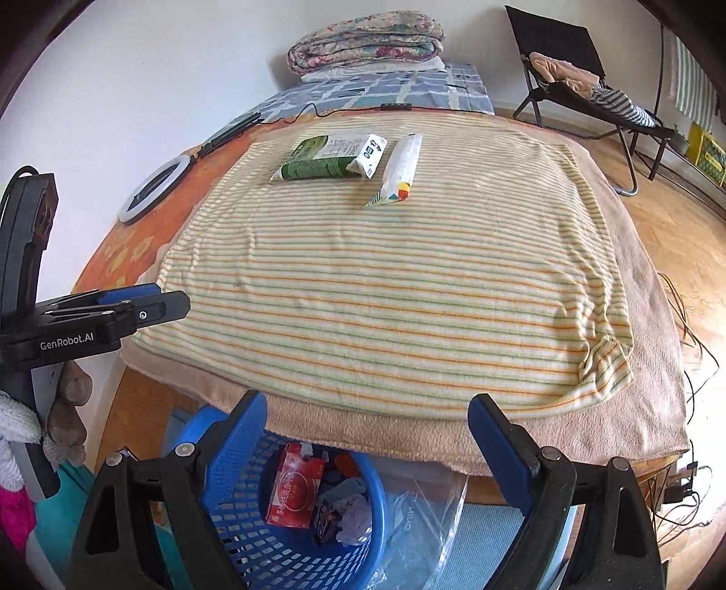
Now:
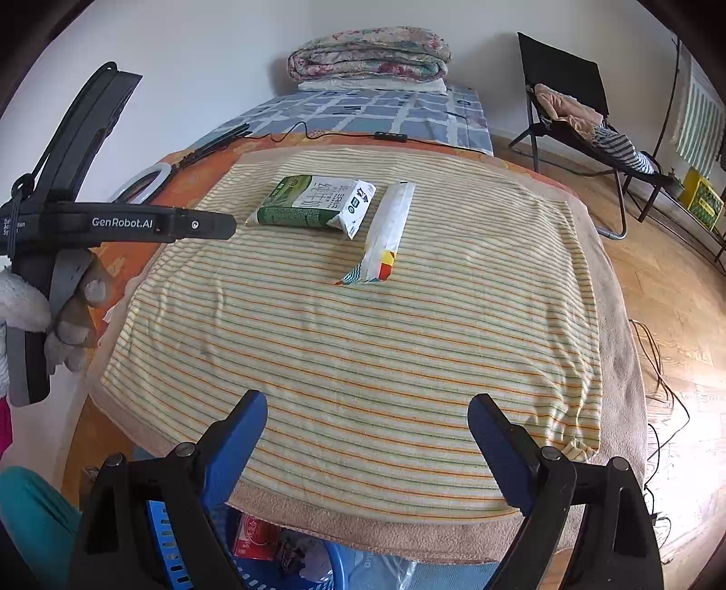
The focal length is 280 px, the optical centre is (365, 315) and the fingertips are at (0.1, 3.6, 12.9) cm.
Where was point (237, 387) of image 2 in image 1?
[269, 306]
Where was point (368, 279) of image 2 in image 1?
[388, 201]
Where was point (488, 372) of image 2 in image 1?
[510, 271]
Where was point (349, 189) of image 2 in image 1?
[363, 141]
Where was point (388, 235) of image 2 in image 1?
[402, 170]
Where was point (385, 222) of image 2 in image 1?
[399, 162]
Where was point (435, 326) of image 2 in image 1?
[455, 236]
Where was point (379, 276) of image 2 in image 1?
[398, 197]
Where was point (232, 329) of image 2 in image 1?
[264, 260]
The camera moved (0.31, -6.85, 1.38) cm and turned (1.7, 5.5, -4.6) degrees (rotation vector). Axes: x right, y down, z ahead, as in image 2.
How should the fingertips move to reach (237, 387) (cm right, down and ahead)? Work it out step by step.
Same point in image 1: (269, 306)
Lens distortion: too large to triangulate
Estimated depth: about 21.2 cm
Right of the camera: about -10.7 cm
Down from the camera: about 6.1 cm
From the fingertips = (right, down, depth) - fingertips = (-10.7, 6.1, 21.2) - (0.1, 3.6, 12.9) = (-10.8, 2.5, 8.3) cm
Between the fingers? no
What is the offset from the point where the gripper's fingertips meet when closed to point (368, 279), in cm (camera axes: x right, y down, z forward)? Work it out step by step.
Same point in image 1: (388, 201)
Lens distortion: too large to triangulate
Estimated depth: about 25.0 cm
Right of the camera = (x - centre x) * depth / focal length = (368 - 365) * 25.0 / 280 = 0.3 cm
Down from the camera = (y - centre y) * depth / focal length = (279 - 315) * 25.0 / 280 = -3.2 cm
From the fingertips = (right, down, depth) - fingertips = (0.3, -3.2, 25.0) - (0.1, 3.6, 12.9) = (0.2, -6.8, 12.1) cm
Between the fingers? no
